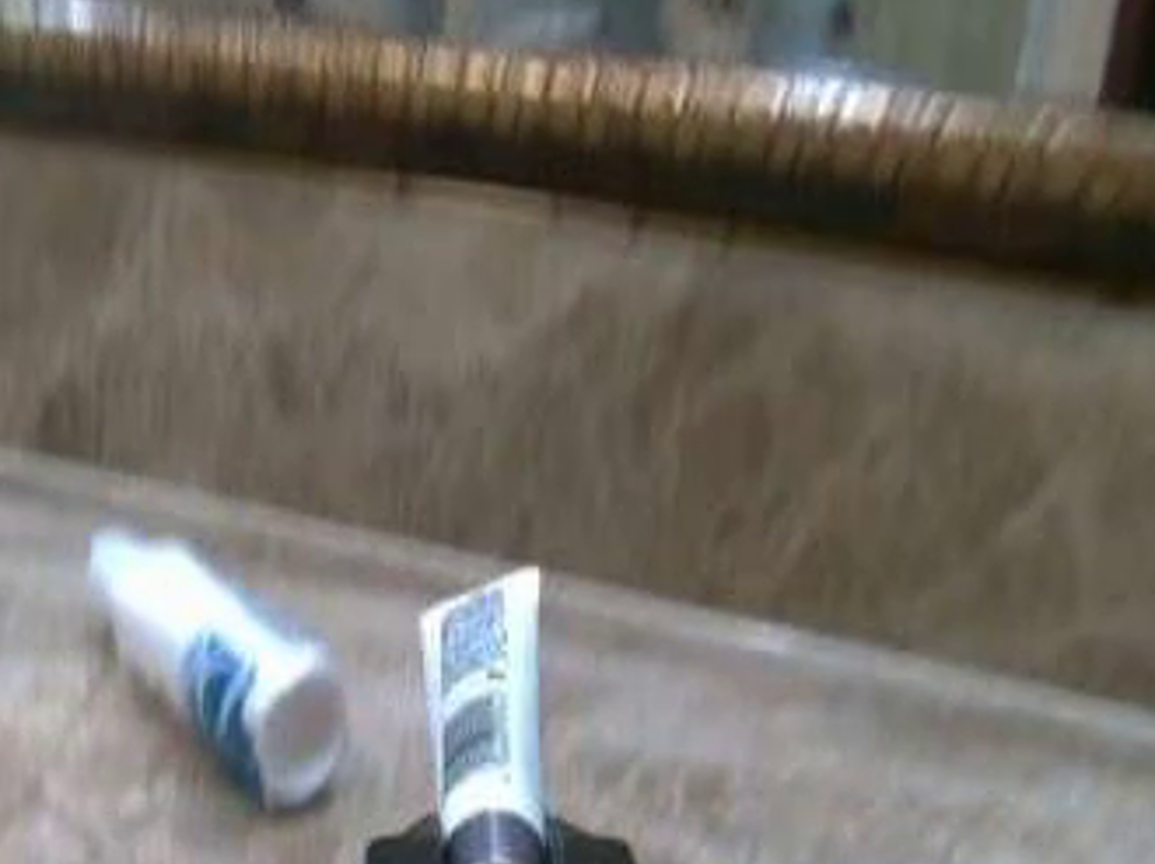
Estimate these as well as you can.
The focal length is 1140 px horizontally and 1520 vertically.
(1) I'm about to grab the white tube located at 253,683. How wide is it (m)?
Solution: 0.041
